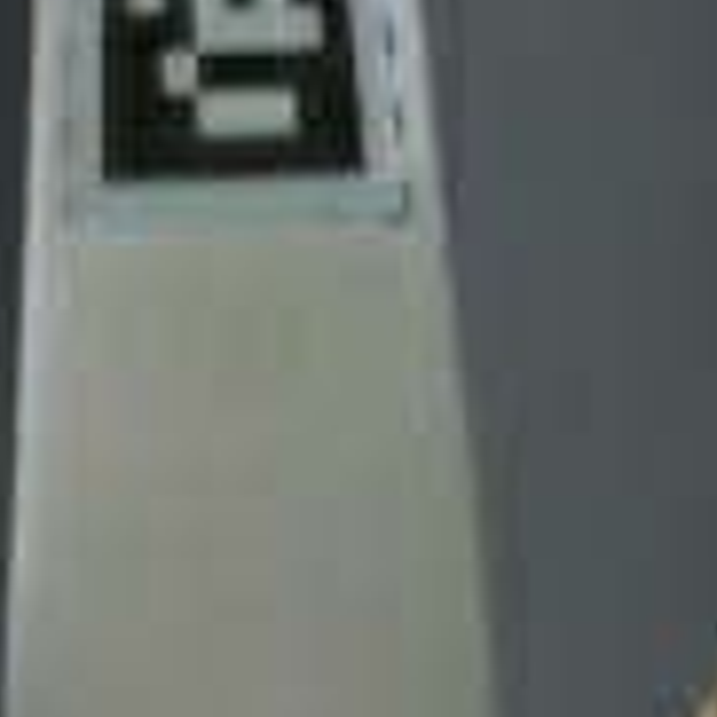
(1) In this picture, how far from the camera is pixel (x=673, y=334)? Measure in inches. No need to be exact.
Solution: Approx. 11 inches.
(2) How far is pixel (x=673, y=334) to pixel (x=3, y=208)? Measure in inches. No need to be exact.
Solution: Approx. 6 inches.
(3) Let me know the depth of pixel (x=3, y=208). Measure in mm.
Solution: Approx. 246 millimeters.
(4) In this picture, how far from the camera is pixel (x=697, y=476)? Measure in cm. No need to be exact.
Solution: Approx. 30 centimeters.
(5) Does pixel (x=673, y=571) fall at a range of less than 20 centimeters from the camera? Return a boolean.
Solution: False
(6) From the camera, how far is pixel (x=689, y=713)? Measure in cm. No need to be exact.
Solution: Approx. 35 centimeters.
